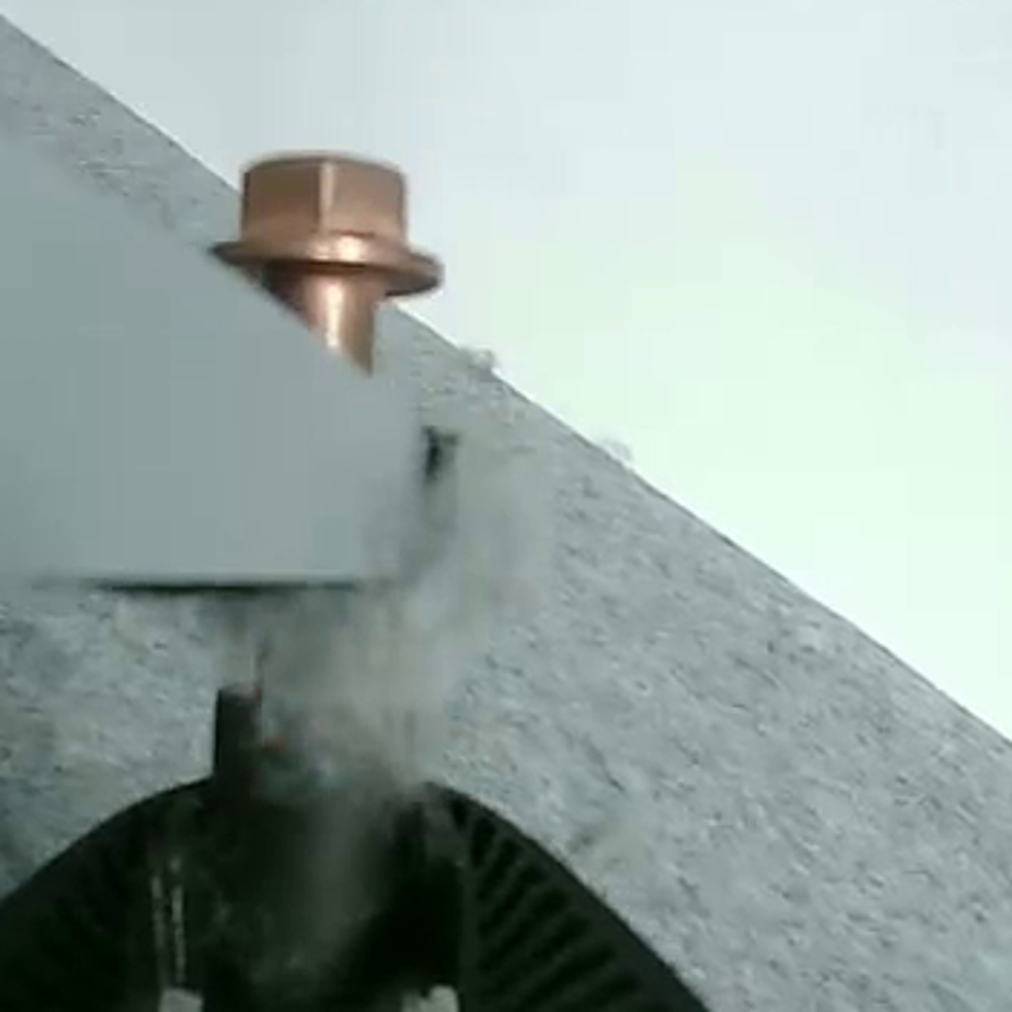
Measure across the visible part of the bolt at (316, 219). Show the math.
Physical span ≈ 1.7 cm
Endpoints: (251, 168), (410, 295)
Span in pixels = √((410 − 251)² + (295 − 168)²) = 203 px
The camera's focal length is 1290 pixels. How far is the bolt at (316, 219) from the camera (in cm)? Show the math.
Depth = focal length × physical span / span in pixels = 1290 × 1.7 / 203 = 10.8 cm
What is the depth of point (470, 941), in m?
0.10
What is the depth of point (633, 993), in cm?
9.6
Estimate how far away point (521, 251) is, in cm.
48.1
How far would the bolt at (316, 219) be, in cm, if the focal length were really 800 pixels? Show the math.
Depth = focal length × physical span / span in pixels = 800 × 1.7 / 203 = 6.7 cm
